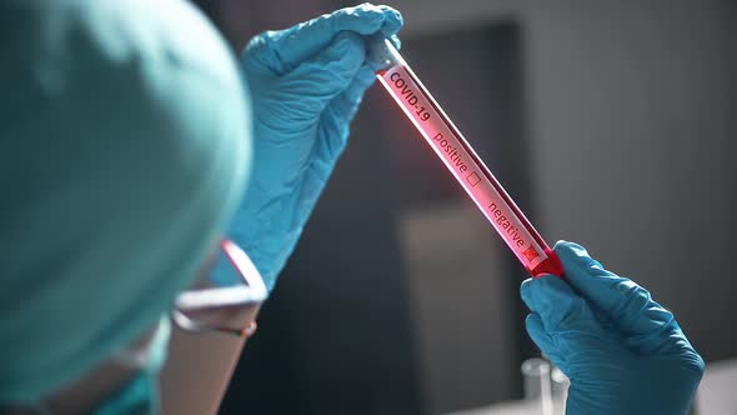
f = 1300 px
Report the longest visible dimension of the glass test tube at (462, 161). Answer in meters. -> 0.143 m.
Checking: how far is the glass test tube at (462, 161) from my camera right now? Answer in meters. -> 0.635 m.
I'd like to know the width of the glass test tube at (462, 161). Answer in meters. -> 0.015 m.
